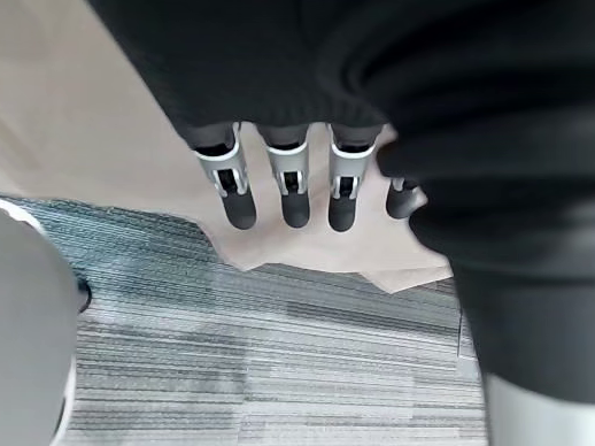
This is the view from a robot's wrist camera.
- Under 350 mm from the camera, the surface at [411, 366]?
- No
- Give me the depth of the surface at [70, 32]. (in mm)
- Depth: 199 mm.
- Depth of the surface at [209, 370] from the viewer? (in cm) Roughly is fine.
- Approximately 55 cm.
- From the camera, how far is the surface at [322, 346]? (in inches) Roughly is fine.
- It's about 25 in away.
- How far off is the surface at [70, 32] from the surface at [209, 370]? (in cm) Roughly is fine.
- Around 49 cm.
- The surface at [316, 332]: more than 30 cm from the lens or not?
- Yes
